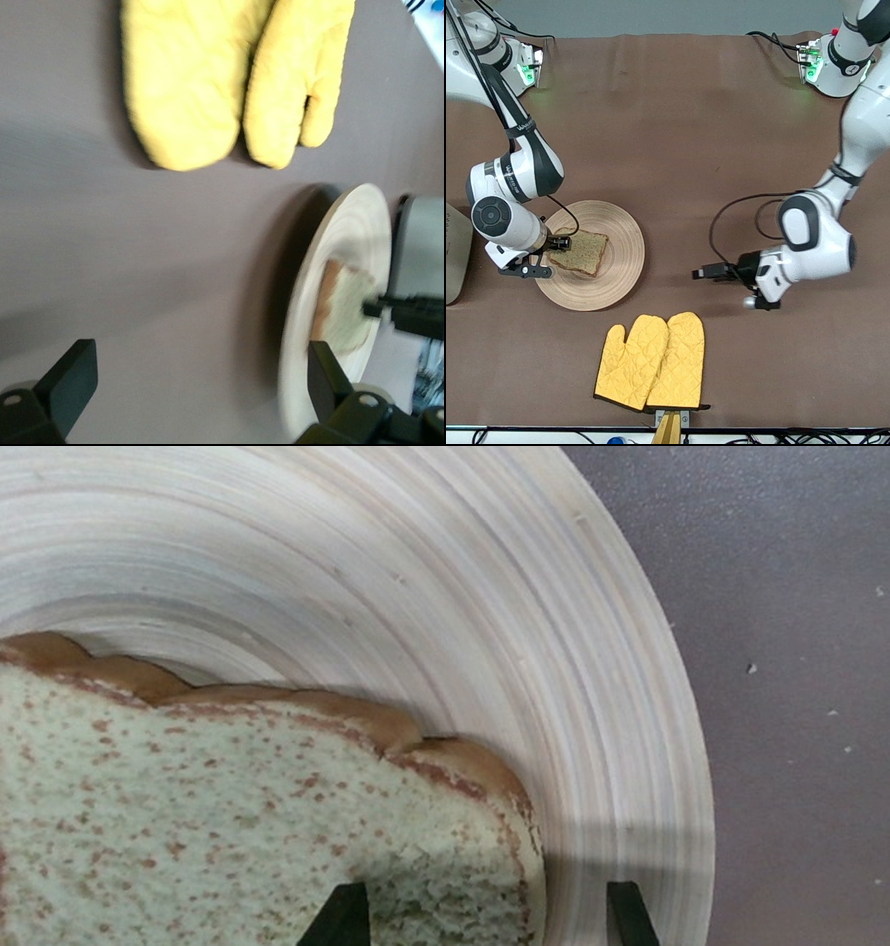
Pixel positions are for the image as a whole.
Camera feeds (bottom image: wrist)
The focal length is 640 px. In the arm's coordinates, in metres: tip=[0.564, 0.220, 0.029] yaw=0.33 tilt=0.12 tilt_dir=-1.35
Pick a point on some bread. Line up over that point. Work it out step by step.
Bread: at (213, 808)
Spot straight below the gripper: (486, 910)
Offset right in the image: about -0.064 m
Offset up in the image: about 0.032 m
Image right, in the arm's axes = (cos(yaw), sin(yaw)) = (cos(0.33), sin(0.33)) = (0.946, 0.324)
Image up, in the arm's axes = (-sin(yaw), cos(yaw)) = (-0.324, 0.946)
Move = offset right * image right + offset up * image up = -0.064 * (0.946, 0.324) + 0.032 * (-0.324, 0.946) = (-0.071, 0.010) m
New position = tip + move = (0.564, 0.220) + (-0.071, 0.010) = (0.493, 0.230) m
Length of the move = sqrt((-0.071)^2 + 0.010^2) = 0.072 m
Lined up already (within 0.02 m)? 0.072 >= 0.02, so no
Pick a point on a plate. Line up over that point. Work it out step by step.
Plate: at (328, 532)
Spot straight below the gripper: (486, 910)
Offset right in the image: about -0.034 m
Offset up in the image: about 0.096 m
Image right, in the arm's axes = (cos(yaw), sin(yaw)) = (cos(0.33), sin(0.33)) = (0.946, 0.324)
Image up, in the arm's axes = (-sin(yaw), cos(yaw)) = (-0.324, 0.946)
Move = offset right * image right + offset up * image up = -0.034 * (0.946, 0.324) + 0.096 * (-0.324, 0.946) = (-0.063, 0.080) m
New position = tip + move = (0.564, 0.220) + (-0.063, 0.080) = (0.501, 0.300) m
Length of the move = sqrt((-0.063)^2 + 0.080^2) = 0.102 m
Lined up already (within 0.02 m)? 0.102 >= 0.02, so no
